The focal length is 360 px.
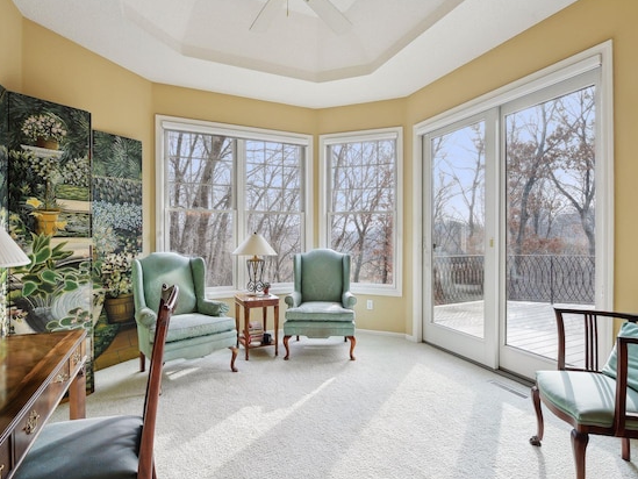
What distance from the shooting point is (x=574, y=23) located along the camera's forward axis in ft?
8.12

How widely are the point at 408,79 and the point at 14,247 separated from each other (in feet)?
11.6

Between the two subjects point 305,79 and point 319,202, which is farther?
point 319,202

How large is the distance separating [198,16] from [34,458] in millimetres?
3366

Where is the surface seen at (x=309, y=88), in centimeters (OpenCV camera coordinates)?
(-10, -166, 391)

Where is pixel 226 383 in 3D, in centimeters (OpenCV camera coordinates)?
(-77, 119, 295)

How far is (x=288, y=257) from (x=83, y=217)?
7.44 ft

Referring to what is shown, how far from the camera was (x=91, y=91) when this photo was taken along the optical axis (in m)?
3.21

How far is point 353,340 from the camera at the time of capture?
3.50 metres

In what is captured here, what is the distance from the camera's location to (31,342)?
1617mm

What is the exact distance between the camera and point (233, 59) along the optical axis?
3.41 meters

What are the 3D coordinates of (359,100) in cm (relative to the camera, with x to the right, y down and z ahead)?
(49, -167, 427)

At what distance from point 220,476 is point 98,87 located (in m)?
3.32

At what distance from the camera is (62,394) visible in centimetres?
138

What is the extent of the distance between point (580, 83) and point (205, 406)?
11.5 ft

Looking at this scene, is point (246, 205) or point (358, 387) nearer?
point (358, 387)

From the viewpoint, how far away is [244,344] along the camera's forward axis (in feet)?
11.7

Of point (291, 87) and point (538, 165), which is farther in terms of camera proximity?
point (291, 87)

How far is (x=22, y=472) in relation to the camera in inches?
43.1

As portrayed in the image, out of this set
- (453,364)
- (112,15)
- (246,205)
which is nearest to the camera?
(112,15)

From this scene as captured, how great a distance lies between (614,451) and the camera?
1975mm

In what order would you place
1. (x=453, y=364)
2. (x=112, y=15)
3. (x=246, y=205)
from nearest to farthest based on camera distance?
(x=112, y=15)
(x=453, y=364)
(x=246, y=205)

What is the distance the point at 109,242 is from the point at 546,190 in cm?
379
